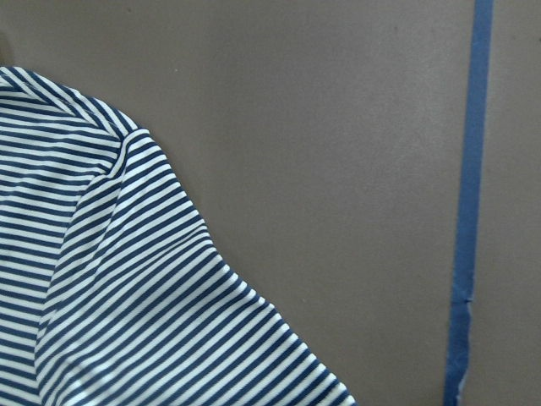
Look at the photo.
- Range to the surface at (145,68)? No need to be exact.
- The camera is 10 inches from the surface at (145,68).
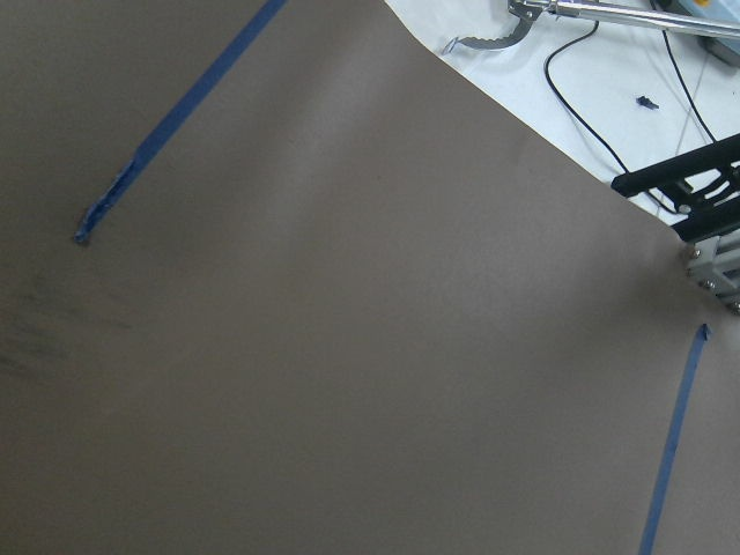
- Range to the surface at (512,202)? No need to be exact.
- The camera is 15 inches from the surface at (512,202).
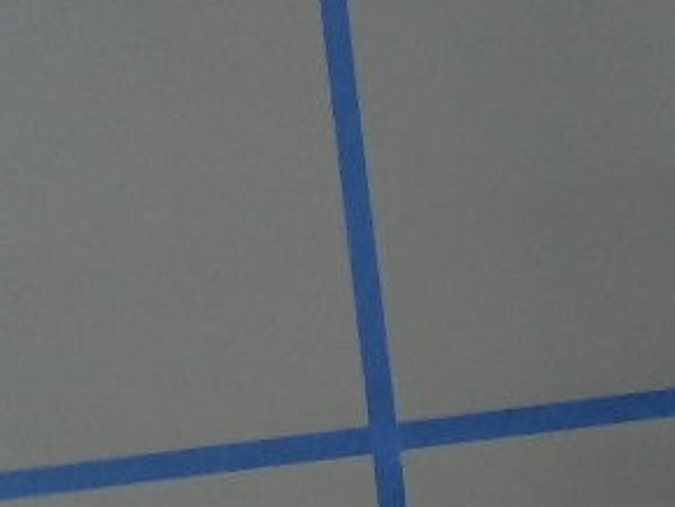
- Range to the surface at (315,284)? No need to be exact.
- The camera is 15 inches from the surface at (315,284).
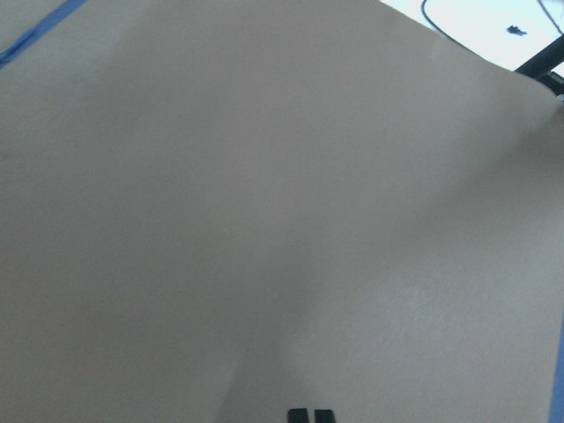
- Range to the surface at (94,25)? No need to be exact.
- The camera is 11 inches from the surface at (94,25).
